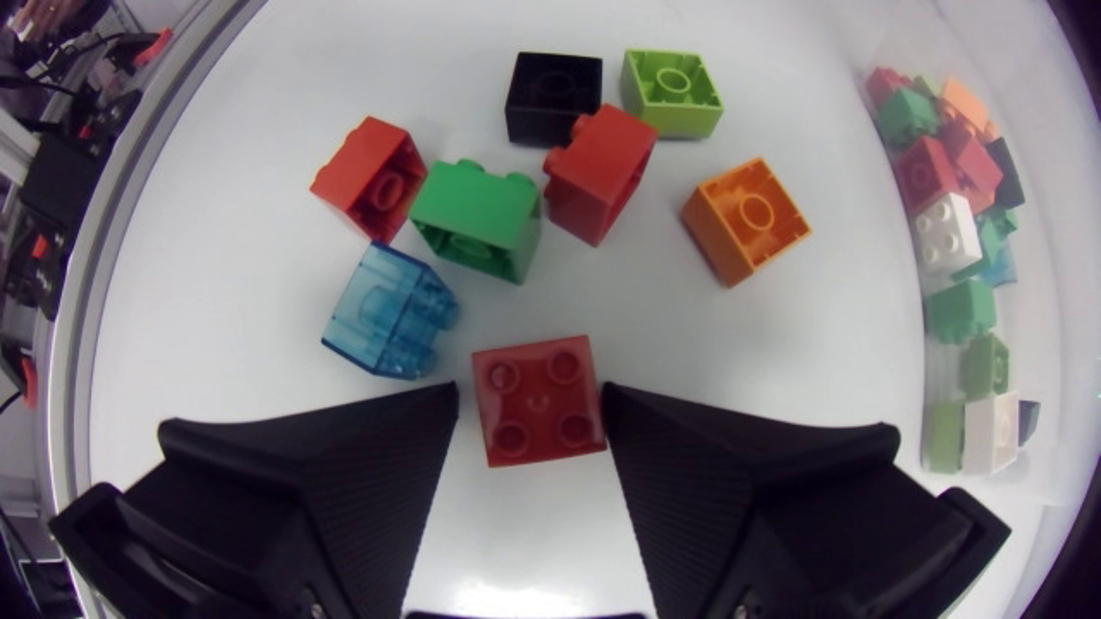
* **the red four-stud brick seen at x=541, y=399 real width:** 3.1 cm.
* **the loose bricks seen at x=477, y=217 camera depth:** 9.8 cm.
